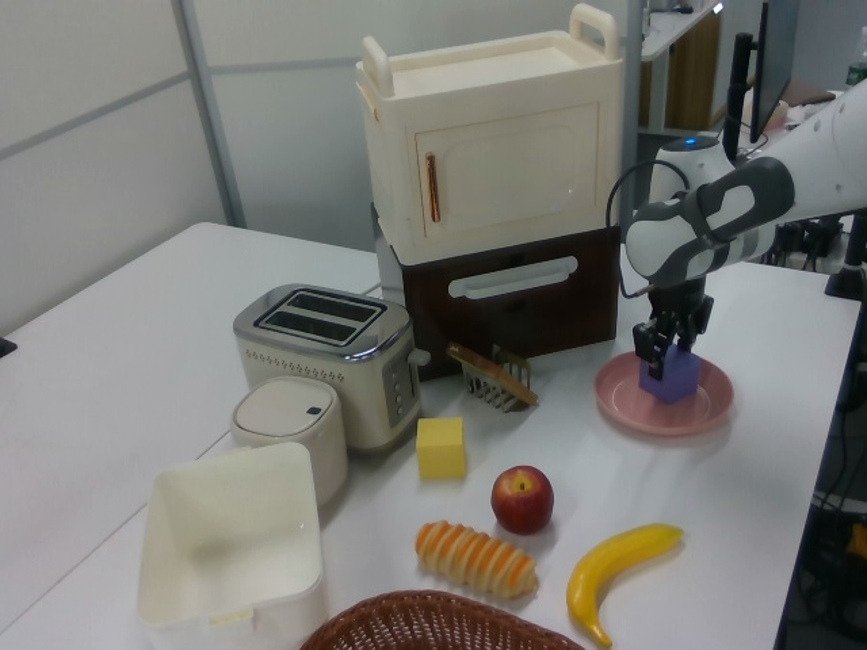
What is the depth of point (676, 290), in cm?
110.9
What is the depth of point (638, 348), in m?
1.17
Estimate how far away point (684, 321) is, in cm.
117.6
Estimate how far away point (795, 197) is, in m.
0.78
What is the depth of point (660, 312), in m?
1.14
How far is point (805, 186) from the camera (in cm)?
77.3
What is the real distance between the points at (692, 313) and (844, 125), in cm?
46.6
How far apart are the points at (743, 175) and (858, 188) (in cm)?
10.7
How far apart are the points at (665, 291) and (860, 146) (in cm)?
42.1
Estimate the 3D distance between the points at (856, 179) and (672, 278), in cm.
24.9
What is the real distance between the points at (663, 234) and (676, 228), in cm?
2.2
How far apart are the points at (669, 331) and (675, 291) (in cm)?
7.3
